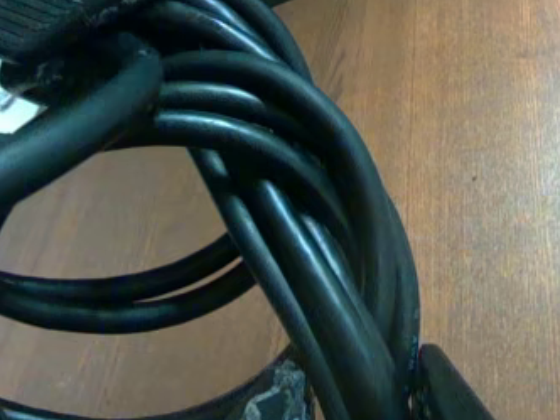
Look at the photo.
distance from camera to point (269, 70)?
approx. 9.3 centimeters
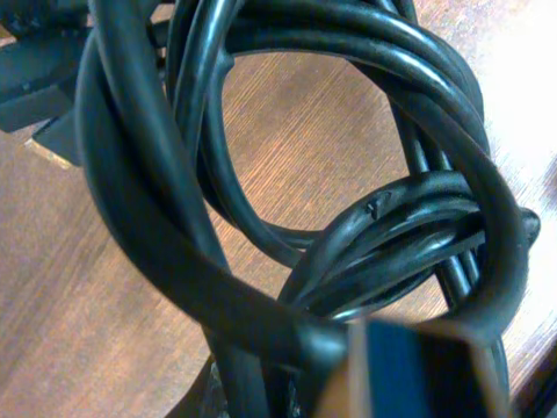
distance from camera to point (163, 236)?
approx. 5.5 centimeters
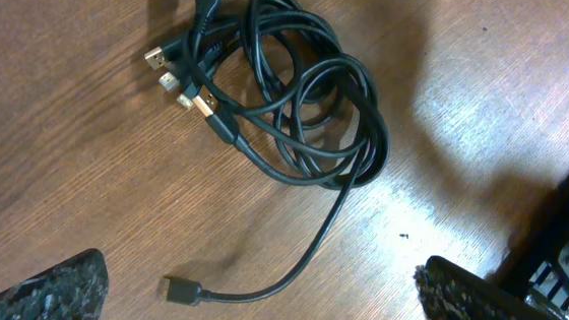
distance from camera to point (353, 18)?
approx. 27.4 centimeters
